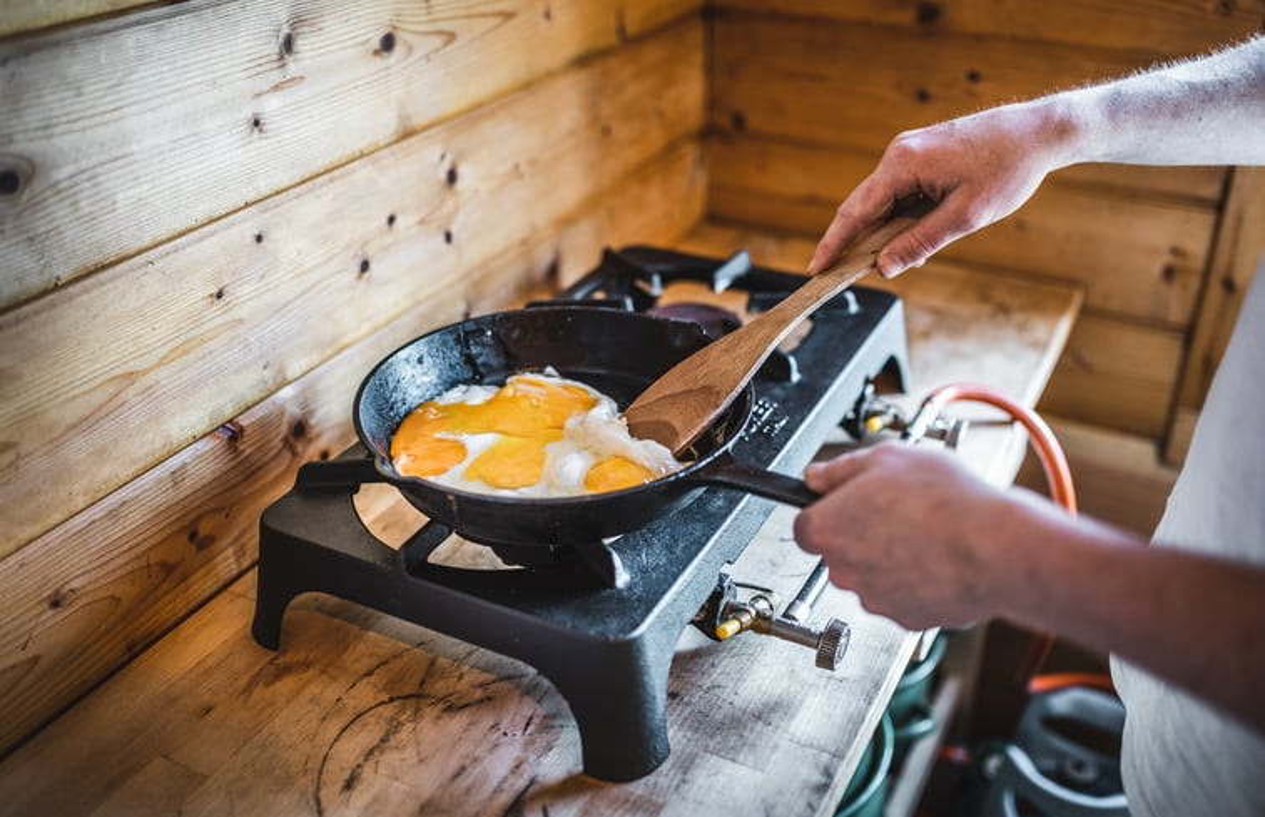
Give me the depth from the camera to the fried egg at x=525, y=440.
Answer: About 107.5 centimetres
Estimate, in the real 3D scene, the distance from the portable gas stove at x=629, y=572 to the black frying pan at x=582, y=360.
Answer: About 23.3 centimetres
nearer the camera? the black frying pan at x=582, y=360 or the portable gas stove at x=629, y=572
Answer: The portable gas stove
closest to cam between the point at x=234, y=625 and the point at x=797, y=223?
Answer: The point at x=234, y=625
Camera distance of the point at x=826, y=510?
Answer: About 91.4 centimetres
